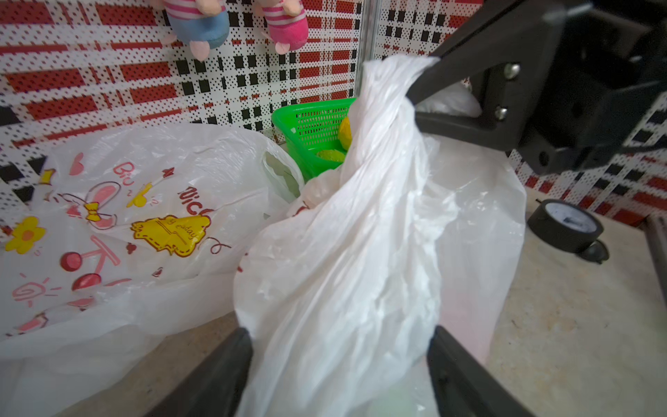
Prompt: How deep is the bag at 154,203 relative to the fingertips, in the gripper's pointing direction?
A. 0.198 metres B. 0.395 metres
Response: A.

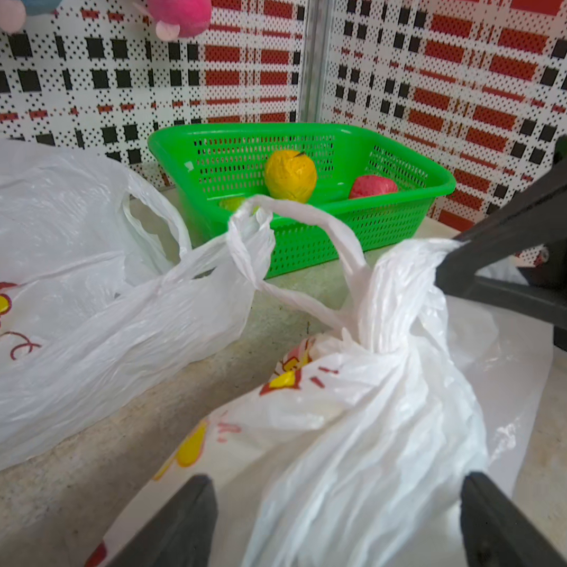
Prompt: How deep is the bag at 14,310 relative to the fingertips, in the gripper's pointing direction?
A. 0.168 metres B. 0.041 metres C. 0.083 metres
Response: A.

